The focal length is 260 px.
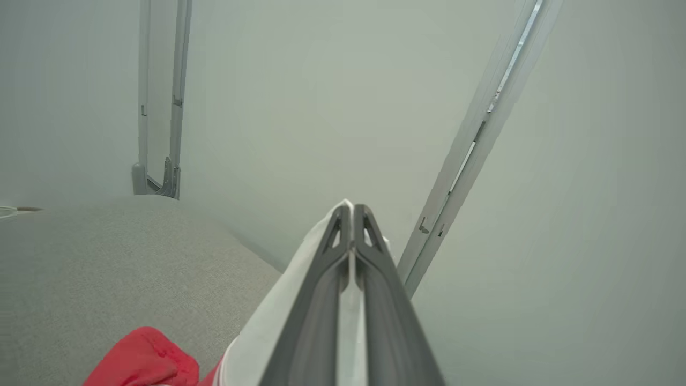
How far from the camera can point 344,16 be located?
51.1cm

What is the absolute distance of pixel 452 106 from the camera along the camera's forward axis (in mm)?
460

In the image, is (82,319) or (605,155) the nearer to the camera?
(82,319)

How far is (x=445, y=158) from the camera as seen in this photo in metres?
0.484

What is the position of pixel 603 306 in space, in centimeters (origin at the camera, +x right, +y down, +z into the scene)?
(42.8, 19.0, 41.4)

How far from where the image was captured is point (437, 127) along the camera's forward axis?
1.564 feet

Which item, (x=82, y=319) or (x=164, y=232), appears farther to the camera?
(x=164, y=232)

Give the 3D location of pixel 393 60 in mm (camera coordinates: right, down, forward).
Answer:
(92, -241, 484)

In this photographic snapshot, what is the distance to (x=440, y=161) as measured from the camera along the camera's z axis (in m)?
0.488

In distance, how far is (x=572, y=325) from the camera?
1.440 feet

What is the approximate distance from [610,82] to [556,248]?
0.261 metres

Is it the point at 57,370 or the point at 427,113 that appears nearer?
the point at 57,370

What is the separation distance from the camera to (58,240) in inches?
14.87

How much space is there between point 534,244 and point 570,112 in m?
0.216

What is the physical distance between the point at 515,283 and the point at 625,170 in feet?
0.796

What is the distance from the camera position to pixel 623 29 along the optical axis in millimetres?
339

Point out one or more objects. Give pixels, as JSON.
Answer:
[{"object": "white fabric", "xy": [278, 317]}]
